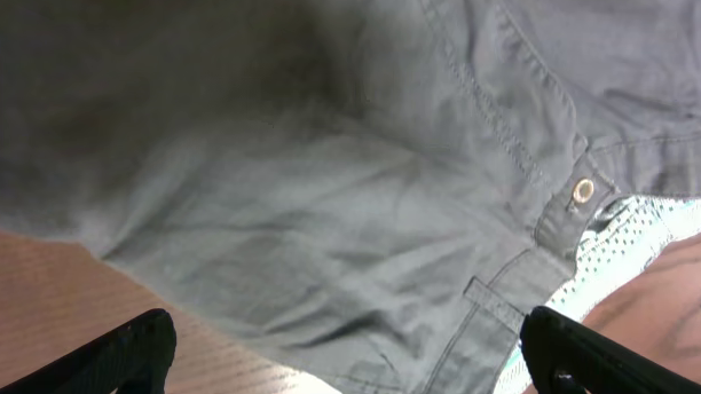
The range from the camera to the spot at (312, 52) is 19.2 cm.
The range from the camera to the spot at (660, 144) is 23.8 cm.
In camera coordinates, the spot at (46, 39) has a depth of 16.8 cm.
The estimated depth of the spot at (686, 109) from the camera is 24.1 cm.
The photo places the spot at (498, 120) at a depth of 21.5 cm.
